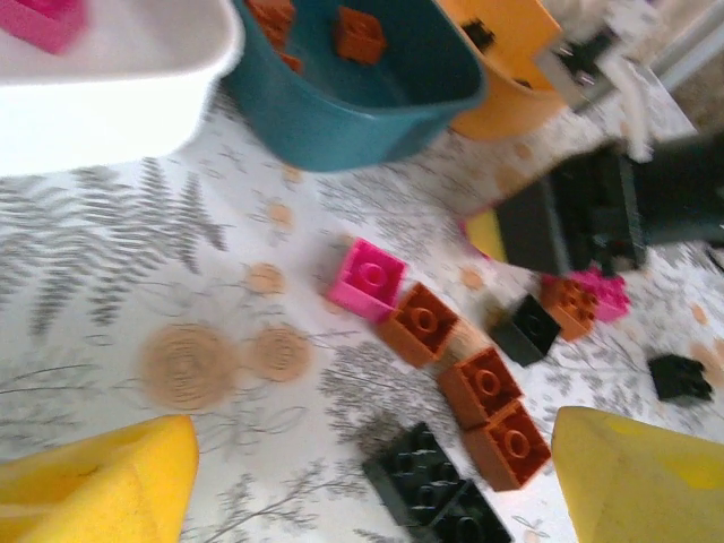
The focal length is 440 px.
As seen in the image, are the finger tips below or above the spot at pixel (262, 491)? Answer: above
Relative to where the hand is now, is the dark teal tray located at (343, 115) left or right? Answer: left
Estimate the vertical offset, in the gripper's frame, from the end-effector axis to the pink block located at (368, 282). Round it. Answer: down: 3 cm
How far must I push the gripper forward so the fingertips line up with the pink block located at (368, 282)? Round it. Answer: 13 cm
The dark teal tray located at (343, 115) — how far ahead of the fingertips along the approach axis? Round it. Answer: 16 cm
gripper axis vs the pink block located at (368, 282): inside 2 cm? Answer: no
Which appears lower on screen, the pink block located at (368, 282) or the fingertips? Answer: the fingertips
